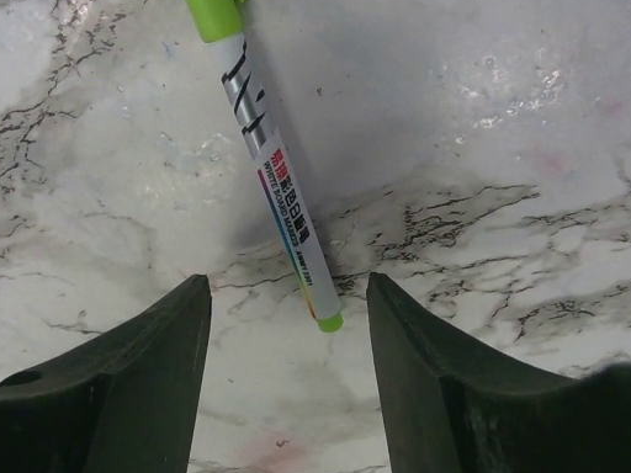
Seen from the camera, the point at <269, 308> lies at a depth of 178 millimeters.
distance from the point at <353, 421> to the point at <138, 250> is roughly 115 millimeters
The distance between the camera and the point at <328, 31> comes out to 124 millimeters.
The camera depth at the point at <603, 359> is 177 millimeters.
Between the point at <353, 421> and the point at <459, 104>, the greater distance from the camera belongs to the point at <353, 421>.
